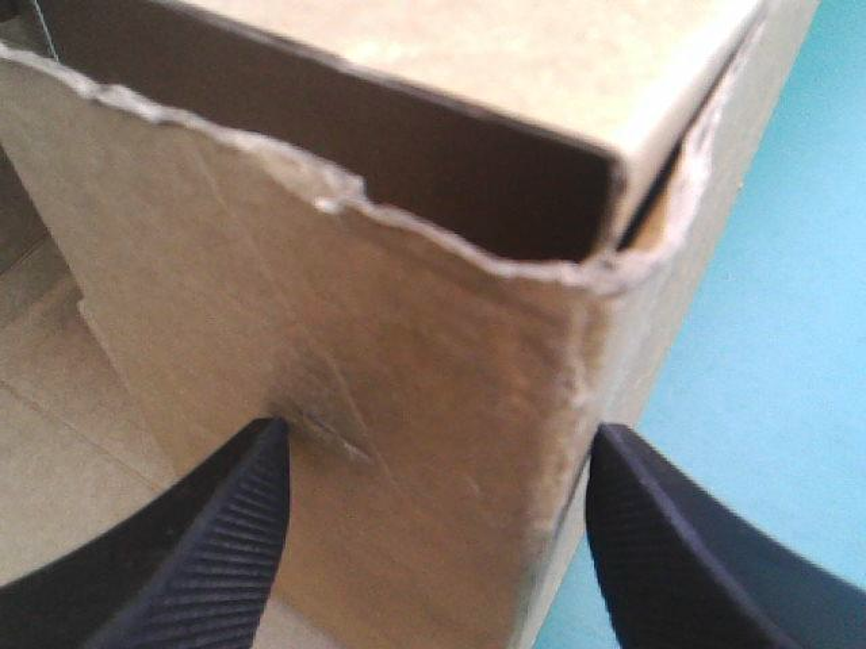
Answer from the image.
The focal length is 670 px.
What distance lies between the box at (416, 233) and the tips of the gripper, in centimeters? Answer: 6.3
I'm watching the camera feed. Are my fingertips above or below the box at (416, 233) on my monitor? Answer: below
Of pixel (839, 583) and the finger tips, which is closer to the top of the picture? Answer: the finger tips
